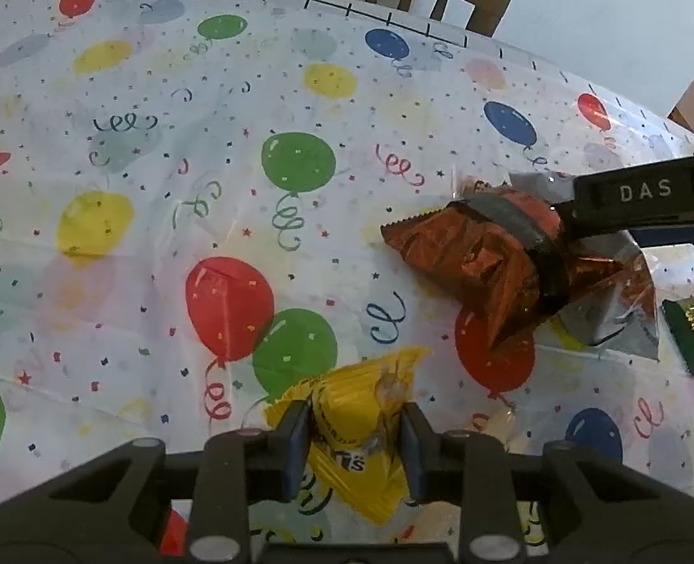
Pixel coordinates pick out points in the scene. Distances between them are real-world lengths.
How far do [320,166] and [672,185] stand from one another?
0.18 metres

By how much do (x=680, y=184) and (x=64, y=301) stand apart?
9.74 inches

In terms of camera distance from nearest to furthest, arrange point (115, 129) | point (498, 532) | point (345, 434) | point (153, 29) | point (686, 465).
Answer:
point (498, 532)
point (345, 434)
point (686, 465)
point (115, 129)
point (153, 29)

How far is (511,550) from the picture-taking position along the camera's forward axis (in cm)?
5.6

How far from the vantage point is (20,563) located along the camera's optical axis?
46mm

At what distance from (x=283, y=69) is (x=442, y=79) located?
129 mm

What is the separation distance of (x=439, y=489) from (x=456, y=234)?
0.14 meters

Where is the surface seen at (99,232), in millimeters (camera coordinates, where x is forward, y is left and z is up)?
(206, 119, 24)

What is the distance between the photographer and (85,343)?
173 millimetres

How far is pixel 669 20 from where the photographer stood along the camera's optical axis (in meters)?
0.86

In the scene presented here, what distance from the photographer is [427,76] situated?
352 millimetres

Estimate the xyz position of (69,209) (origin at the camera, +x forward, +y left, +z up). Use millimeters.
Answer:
(210, 141, 38)

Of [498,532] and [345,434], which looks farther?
[345,434]

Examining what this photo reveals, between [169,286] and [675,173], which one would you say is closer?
[675,173]

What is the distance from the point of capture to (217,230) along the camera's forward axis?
0.724ft

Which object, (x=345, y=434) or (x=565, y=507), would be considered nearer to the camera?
(x=565, y=507)

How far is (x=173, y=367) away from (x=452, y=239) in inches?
5.24

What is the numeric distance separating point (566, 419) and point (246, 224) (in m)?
0.18

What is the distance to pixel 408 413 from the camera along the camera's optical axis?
13.0 cm

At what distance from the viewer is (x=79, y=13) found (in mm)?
324

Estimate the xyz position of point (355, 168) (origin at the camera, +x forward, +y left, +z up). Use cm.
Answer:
(27.0, -0.5, 6.5)

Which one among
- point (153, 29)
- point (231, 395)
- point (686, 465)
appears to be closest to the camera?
point (231, 395)

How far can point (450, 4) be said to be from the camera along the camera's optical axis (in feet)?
2.19
